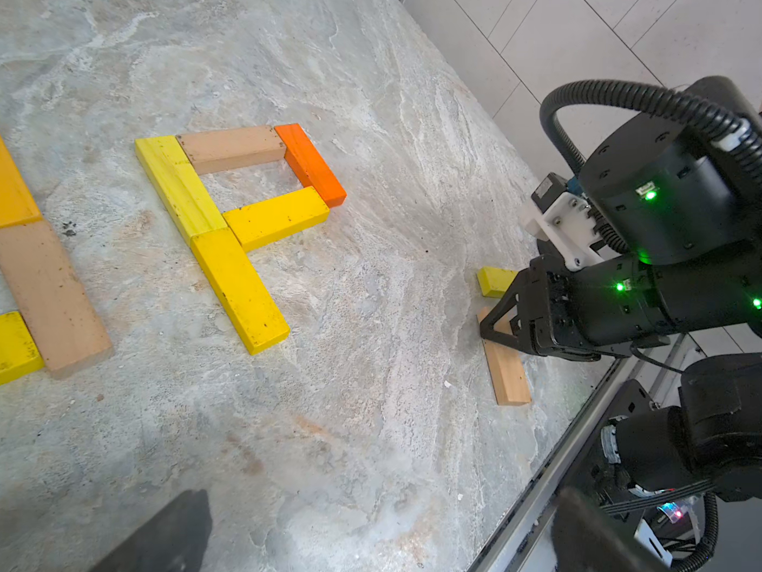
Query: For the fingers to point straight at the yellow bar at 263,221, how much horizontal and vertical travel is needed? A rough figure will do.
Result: 94 millimeters left, then 5 millimeters up
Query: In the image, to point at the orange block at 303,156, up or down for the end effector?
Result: up
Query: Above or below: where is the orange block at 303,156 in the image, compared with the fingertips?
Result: above
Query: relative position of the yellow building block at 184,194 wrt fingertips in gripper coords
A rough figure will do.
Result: 146 millimeters left, then 28 millimeters up, then 212 millimeters forward
